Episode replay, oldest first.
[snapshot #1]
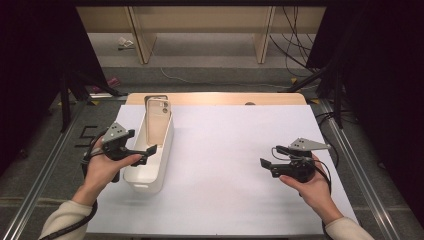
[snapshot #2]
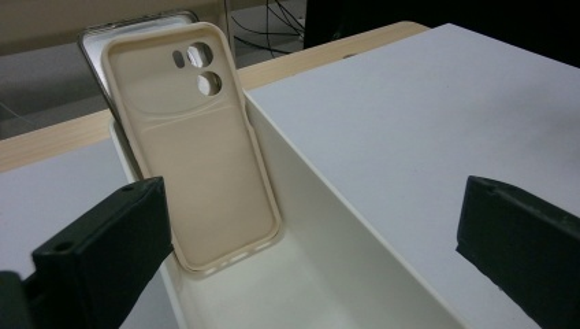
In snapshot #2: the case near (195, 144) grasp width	0.083 m
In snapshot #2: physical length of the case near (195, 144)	0.173 m
